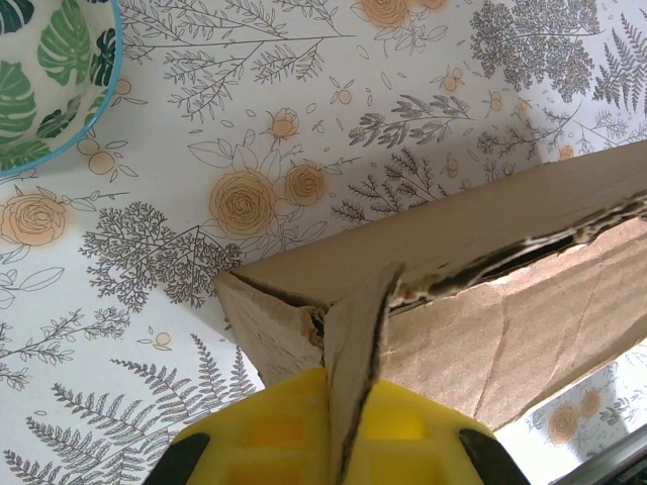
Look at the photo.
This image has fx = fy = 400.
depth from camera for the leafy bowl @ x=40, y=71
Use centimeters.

Somewhere near 18.6 centimeters.

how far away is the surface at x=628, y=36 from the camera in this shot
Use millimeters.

It's about 372 millimeters away.

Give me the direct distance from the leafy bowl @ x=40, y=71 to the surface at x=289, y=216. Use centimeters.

I get 14.5 centimeters.

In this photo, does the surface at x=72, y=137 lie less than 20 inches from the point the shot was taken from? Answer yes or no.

Yes.

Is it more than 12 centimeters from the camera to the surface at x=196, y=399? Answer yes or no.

Yes.

